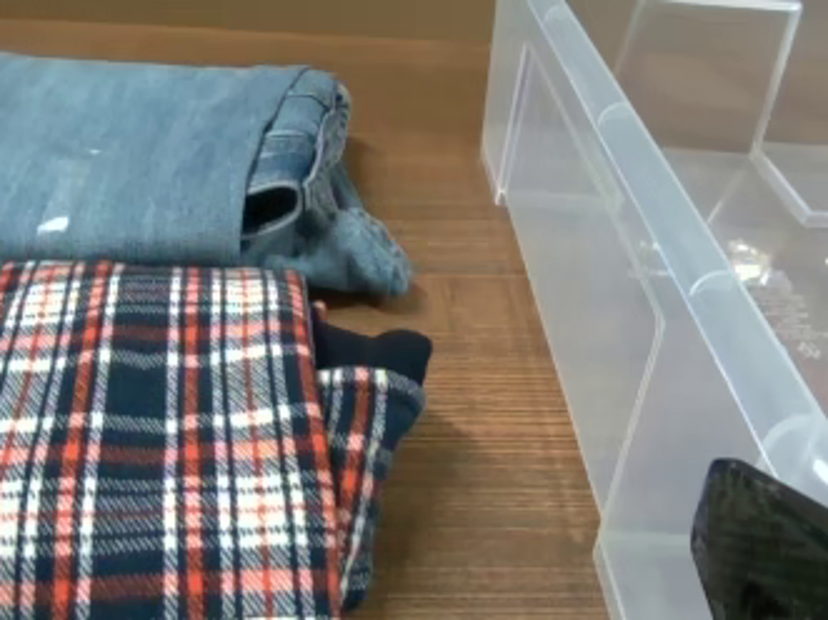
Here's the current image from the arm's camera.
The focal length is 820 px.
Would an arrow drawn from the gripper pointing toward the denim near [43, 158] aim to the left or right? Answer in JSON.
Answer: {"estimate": "left"}
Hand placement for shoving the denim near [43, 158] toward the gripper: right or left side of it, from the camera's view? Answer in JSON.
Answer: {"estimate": "left"}
